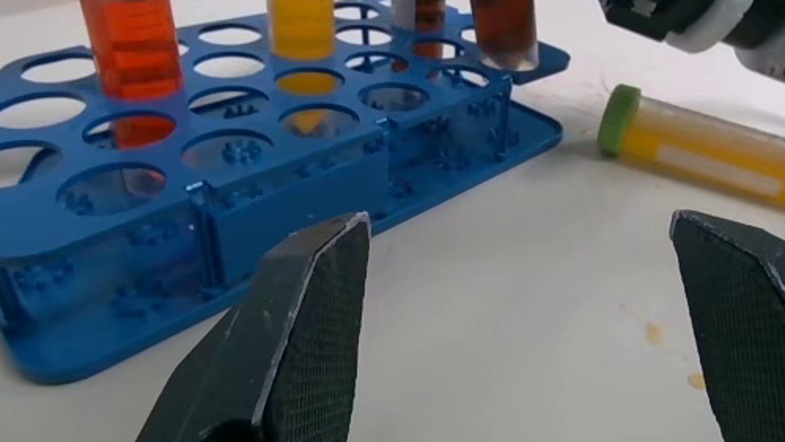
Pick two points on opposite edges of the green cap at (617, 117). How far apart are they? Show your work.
Actual size: about 3.2 cm
Endpoints: (604, 150), (630, 87)
Size in pixels = sqrt((630 - 604)^2 + (150 - 87)^2) = 68 px
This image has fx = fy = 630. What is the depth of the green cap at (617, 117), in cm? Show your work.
Distance = focal length * actual size / size in pixels = 630 * 3.2 / 68 = 29.6 cm
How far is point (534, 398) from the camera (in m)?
0.177
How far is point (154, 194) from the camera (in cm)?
18.6
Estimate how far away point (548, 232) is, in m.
0.251
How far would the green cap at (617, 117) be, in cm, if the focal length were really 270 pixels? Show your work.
Distance = focal length * actual size / size in pixels = 270 * 3.2 / 68 = 12.7 cm
